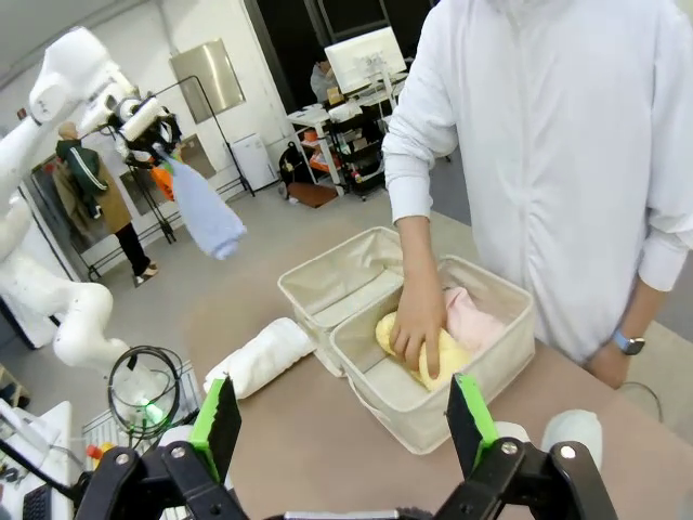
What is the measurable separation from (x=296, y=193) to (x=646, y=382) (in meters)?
3.291

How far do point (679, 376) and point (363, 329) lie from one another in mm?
1539

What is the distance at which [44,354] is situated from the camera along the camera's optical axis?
3023 millimetres

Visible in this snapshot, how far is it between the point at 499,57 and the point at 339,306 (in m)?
0.618

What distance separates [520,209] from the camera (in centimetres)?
56.6

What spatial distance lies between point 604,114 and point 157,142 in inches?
27.60

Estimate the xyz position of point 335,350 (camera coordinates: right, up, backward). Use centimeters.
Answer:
(-1.8, -12.8, -61.4)

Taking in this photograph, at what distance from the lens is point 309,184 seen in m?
3.887

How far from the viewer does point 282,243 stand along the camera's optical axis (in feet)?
10.403

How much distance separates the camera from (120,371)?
0.871 metres

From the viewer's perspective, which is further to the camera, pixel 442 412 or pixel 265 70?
pixel 265 70

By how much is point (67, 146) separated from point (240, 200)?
2.033 metres

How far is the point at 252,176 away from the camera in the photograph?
4.276 meters

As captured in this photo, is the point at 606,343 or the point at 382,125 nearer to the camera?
the point at 606,343

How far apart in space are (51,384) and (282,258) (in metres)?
2.900

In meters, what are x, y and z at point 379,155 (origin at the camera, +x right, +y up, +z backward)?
(0.294, 1.016, -3.419)

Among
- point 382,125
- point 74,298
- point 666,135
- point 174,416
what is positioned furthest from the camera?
point 382,125

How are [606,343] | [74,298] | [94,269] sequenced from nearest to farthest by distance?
[606,343], [74,298], [94,269]

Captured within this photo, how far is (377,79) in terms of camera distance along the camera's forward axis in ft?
9.903

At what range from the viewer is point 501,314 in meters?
0.651

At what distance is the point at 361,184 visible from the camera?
330.4 centimetres

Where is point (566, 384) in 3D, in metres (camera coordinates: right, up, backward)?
(0.365, -0.190, -0.564)
